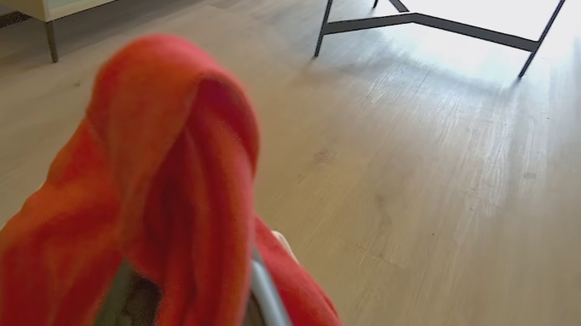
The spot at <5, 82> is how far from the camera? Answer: 107.0 cm
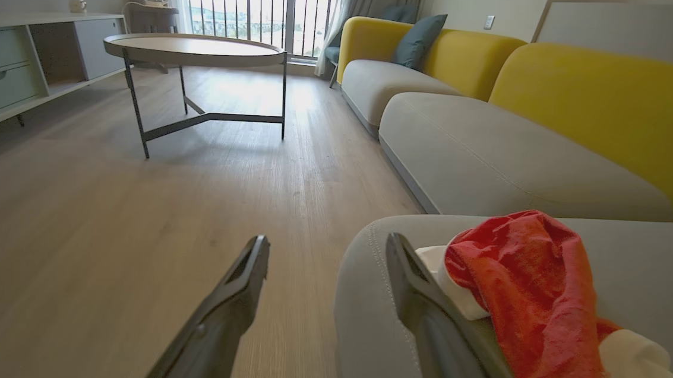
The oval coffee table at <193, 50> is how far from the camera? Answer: 118.2 cm
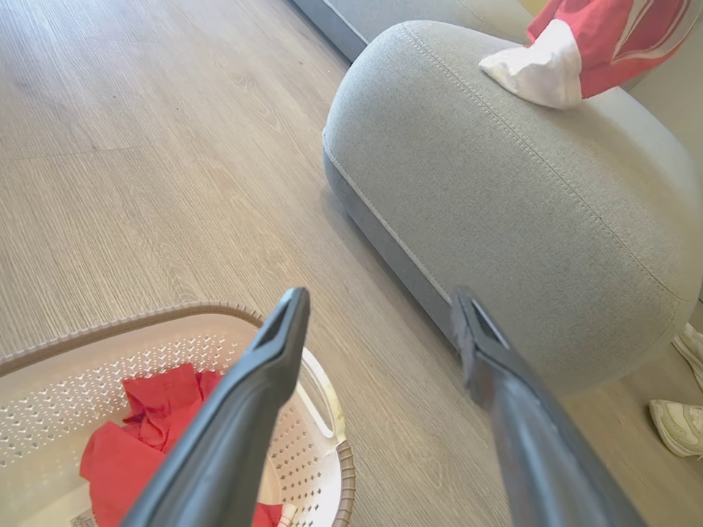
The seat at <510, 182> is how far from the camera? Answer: 41.3 cm
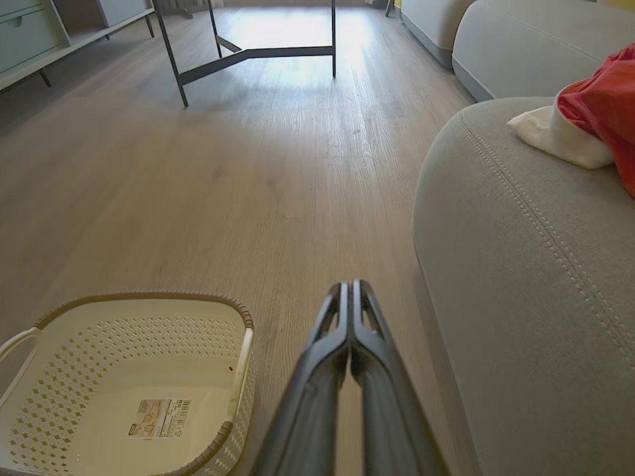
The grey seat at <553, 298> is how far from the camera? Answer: 23.7 cm
